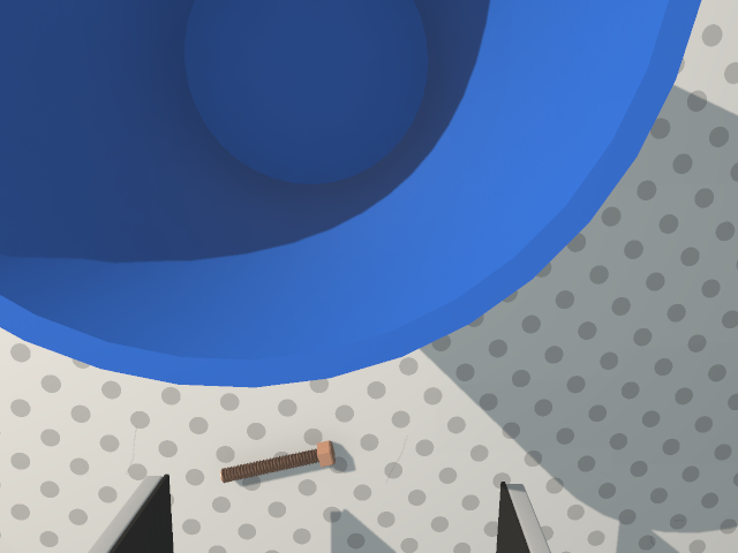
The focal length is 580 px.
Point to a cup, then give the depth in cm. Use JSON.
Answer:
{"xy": [262, 167], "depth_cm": 13.9}

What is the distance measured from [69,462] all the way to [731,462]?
18.5 cm

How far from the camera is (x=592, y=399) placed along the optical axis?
15.7 centimetres

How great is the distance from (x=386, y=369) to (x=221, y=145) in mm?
71

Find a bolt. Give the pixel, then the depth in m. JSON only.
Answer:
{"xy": [281, 463], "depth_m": 0.155}

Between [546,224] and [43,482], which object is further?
[43,482]

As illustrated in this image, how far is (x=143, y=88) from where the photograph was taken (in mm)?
114

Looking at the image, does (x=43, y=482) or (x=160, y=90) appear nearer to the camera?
(x=160, y=90)

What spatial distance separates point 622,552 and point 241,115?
0.530 ft

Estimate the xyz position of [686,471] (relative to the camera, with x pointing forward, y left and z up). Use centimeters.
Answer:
(16.2, -9.1, -5.6)

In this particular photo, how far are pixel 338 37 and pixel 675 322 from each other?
0.114m

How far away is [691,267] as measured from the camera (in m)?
0.149

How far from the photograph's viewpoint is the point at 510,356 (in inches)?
6.06

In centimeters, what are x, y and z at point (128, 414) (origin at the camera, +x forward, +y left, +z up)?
(15.6, 6.4, -3.7)

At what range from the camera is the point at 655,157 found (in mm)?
143

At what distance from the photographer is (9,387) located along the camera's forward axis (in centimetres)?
15.4

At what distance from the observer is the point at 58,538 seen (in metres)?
0.163

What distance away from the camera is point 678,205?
146 millimetres
